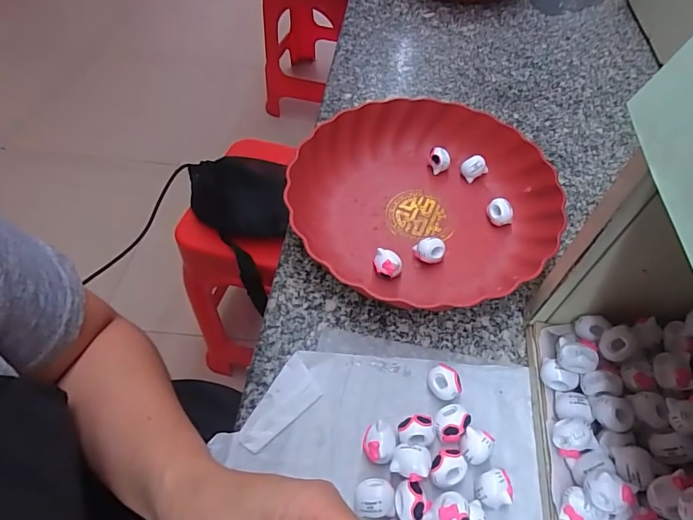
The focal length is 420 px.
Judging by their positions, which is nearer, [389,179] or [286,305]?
[286,305]

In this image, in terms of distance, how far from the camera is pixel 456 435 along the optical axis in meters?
0.28

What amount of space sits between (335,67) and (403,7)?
0.21 meters

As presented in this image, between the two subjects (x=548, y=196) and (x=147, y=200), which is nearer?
(x=548, y=196)

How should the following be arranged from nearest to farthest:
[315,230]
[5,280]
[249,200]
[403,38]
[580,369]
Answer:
[5,280], [580,369], [315,230], [403,38], [249,200]

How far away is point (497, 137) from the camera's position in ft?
1.40

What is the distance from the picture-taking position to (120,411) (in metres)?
0.26

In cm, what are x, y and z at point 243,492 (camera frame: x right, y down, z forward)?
(-4.4, 10.2, 19.0)

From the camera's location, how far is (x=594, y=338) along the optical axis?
0.28m

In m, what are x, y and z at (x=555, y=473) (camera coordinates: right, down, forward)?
(0.138, 0.141, 0.263)

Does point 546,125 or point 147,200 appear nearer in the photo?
point 546,125

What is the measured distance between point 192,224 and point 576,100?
0.62 meters

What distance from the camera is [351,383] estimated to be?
0.32m

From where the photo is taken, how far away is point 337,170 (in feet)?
1.43

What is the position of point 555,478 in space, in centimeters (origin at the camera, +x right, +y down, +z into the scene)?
(13.7, 14.3, 26.1)

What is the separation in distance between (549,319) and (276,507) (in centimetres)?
23.7

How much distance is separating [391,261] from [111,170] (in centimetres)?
158.0

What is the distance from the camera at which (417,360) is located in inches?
12.83

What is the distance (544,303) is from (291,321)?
19.9 cm

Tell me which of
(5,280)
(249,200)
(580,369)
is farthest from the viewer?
(249,200)

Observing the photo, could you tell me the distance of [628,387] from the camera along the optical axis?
0.26 meters

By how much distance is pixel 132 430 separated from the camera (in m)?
0.24

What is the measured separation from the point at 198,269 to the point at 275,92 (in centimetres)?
117.0
